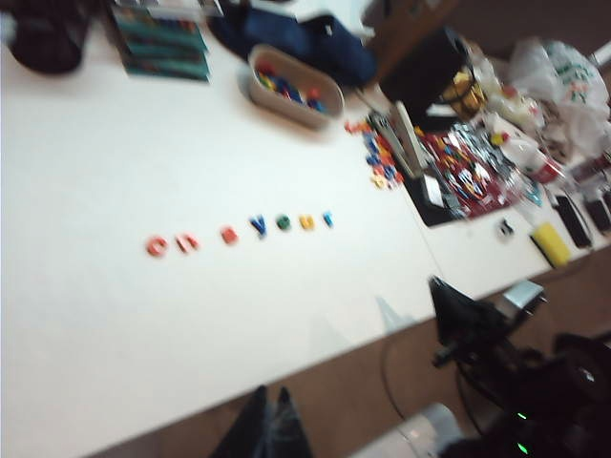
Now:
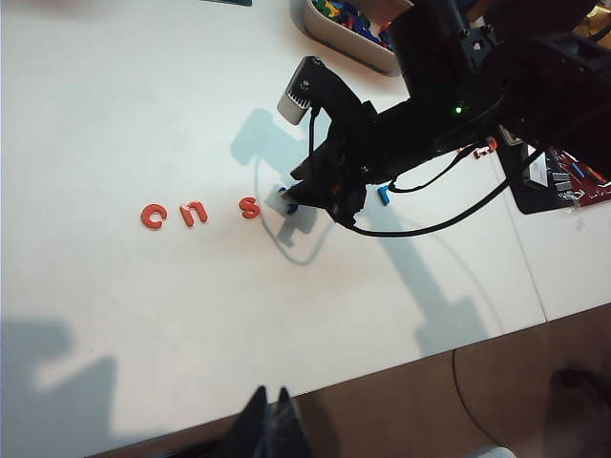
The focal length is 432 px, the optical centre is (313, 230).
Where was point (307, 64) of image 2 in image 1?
moved
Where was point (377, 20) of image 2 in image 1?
[303, 89]
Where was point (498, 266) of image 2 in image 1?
[417, 268]
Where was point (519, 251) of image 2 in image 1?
[430, 256]
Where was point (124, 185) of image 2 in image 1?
[131, 224]
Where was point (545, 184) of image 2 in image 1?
[441, 205]
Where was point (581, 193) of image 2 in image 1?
[468, 210]
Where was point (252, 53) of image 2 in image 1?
[213, 118]
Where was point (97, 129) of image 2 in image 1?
[104, 182]
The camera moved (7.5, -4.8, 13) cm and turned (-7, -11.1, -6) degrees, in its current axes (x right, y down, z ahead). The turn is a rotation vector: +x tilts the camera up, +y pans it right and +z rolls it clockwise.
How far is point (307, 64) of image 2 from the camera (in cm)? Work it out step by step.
Same point in image 1: it moved, so can't triangulate
Estimated depth ≈ 36.9 cm
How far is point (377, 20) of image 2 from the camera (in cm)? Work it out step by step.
Same point in image 1: (303, 89)
Lens distortion: small
With the camera's turn undone = (303, 89) rotated by (7, 11.1, 6) degrees = (408, 29)
Parallax in x = 408 - 377 = 31 px
Pixels from centre = 408 - 313 = 95 px
Depth = (focal length × move right - pixels from centre × move ahead) / parallax = (432 × 7.5 - 95 × 13) / 31 = (3240 - 1235) / 31 = 2005 / 31 = 64.7 cm
